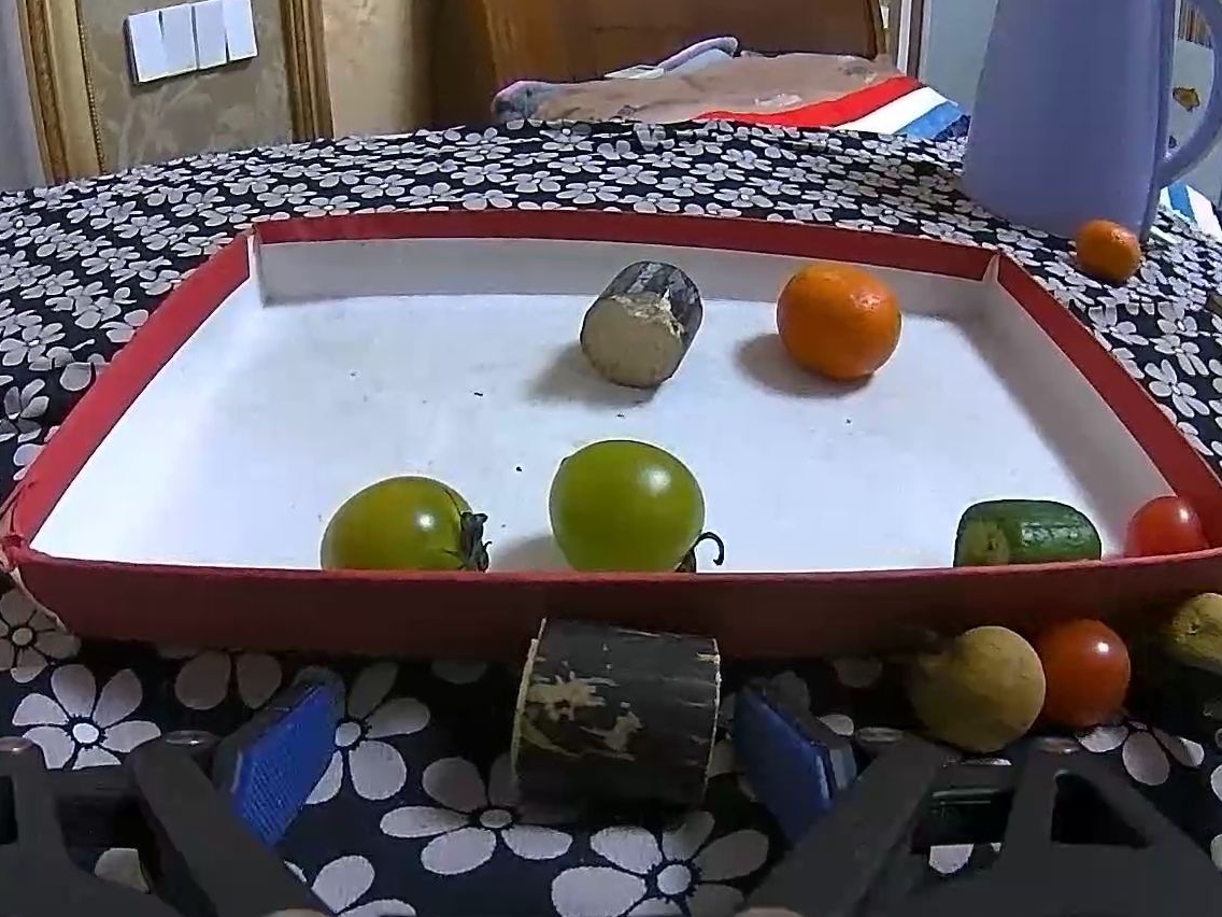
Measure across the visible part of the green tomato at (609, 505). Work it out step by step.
Physical size ≈ 3.5 cm
Opposite edges: (550, 505), (704, 505)
Size in the image = 704 - 550 = 154 px
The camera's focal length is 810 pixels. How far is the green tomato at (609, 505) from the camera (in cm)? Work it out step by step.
Distance from the camera = focal length · physical size / size in the image = 810 · 3.5 / 154 = 18.4 cm
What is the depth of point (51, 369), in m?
0.28
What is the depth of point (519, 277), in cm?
30.9
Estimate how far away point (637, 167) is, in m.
0.49
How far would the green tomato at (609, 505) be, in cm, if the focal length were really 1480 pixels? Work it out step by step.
Distance from the camera = focal length · physical size / size in the image = 1480 · 3.5 / 154 = 33.6 cm
